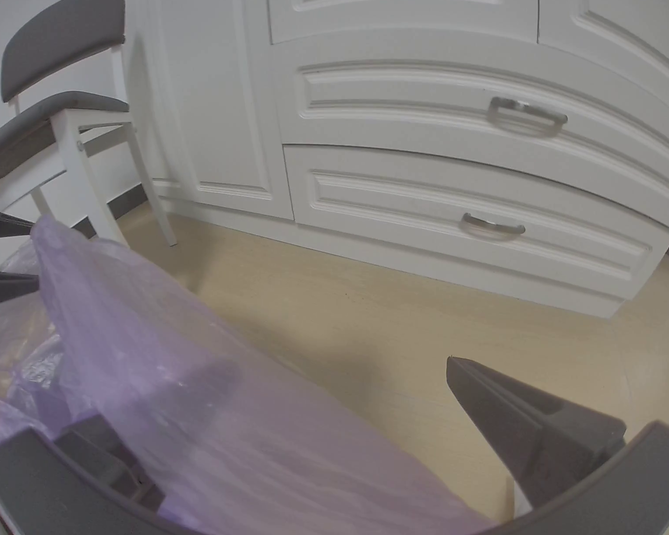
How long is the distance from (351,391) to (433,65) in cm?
47.4

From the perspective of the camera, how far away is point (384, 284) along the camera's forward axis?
1.554 ft

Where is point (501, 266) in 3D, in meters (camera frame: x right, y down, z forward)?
(0.323, 0.003, 0.376)

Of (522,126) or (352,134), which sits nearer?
(522,126)

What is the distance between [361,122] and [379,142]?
0.042 m

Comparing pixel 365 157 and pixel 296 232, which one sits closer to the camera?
pixel 365 157

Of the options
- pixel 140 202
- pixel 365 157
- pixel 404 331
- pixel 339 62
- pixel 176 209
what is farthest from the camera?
pixel 140 202

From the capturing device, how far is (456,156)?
0.941ft

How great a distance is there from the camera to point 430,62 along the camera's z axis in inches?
8.49

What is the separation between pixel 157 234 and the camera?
682 mm

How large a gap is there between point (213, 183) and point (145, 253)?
335 millimetres

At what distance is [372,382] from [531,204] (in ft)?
1.229

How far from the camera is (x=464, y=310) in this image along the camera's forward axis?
407mm

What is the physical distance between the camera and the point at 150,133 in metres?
0.529

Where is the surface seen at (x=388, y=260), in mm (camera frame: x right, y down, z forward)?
(119, -14, 488)

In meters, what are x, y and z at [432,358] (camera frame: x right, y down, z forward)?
(0.161, 0.152, 0.345)

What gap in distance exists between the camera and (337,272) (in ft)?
1.671

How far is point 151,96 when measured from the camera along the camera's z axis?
428mm

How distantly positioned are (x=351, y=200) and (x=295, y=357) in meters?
0.300

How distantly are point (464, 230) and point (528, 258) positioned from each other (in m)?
0.137

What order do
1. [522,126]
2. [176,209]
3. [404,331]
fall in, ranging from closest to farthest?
[522,126]
[404,331]
[176,209]

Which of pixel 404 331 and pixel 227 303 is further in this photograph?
pixel 227 303

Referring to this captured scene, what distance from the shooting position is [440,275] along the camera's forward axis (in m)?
0.452
